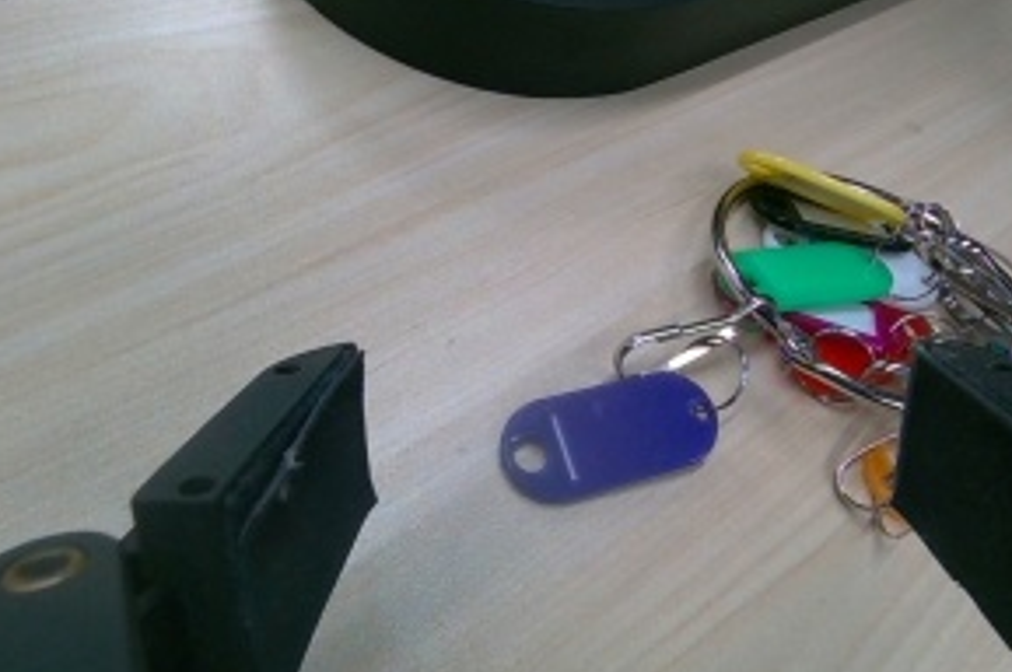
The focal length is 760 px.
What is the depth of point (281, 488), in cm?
7.3
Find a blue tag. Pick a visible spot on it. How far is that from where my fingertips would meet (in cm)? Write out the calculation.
Where the fingertips would meet: at (625, 390), depth ~ 11.4 cm
Blue tag: at (593, 439), depth ~ 15.4 cm
Forward = object depth - fingertip depth = 15.4 - 11.4 = 4.0 cm
Right of the fingertips ~ -0.3 cm
Down from the fingertips ~ 1.3 cm
Distance = sqrt(forward**2 + right**2 + down**2) = sqrt(4.0**2 + (-0.3)**2 + 1.3**2) = 4.2 cm
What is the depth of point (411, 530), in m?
0.141
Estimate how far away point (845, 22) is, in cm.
26.3
